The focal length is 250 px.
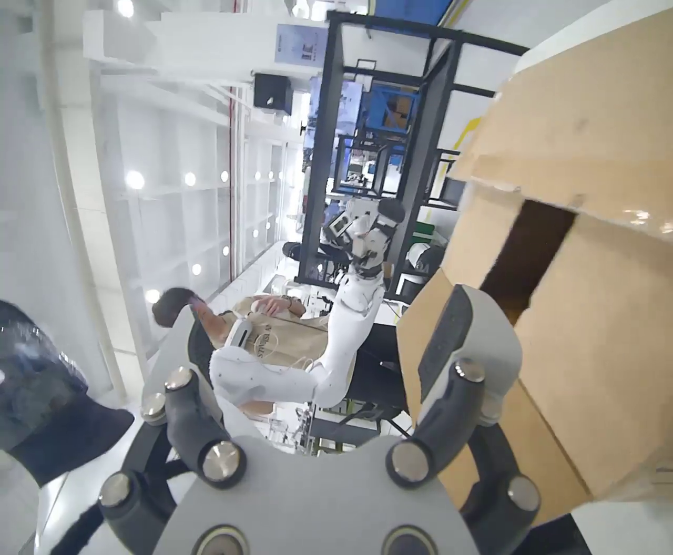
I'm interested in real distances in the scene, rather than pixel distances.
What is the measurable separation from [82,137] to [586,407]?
4.305 m

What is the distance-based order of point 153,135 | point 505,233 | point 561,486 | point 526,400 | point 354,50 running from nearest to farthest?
1. point 561,486
2. point 526,400
3. point 505,233
4. point 354,50
5. point 153,135

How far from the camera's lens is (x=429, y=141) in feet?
2.321

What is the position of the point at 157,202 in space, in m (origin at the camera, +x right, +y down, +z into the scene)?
(-2.862, -1.202, 4.012)

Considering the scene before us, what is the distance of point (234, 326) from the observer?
1026mm

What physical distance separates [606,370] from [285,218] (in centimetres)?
640.8

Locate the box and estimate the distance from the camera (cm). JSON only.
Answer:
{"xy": [593, 261], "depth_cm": 13.9}

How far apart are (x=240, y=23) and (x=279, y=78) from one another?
79.2cm

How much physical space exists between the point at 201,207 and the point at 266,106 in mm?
2584

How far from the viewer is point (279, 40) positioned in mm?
2952

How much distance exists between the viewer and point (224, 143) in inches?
204.22

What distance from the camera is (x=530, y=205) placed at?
0.716ft

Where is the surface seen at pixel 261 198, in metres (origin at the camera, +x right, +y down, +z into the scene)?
(-1.696, -1.808, 5.930)

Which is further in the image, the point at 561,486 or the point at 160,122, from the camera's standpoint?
the point at 160,122

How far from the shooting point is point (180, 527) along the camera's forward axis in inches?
1.79

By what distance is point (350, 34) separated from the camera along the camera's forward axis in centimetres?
272.1

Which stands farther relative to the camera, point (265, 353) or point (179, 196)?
point (179, 196)

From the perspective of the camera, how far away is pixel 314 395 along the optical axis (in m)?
0.681
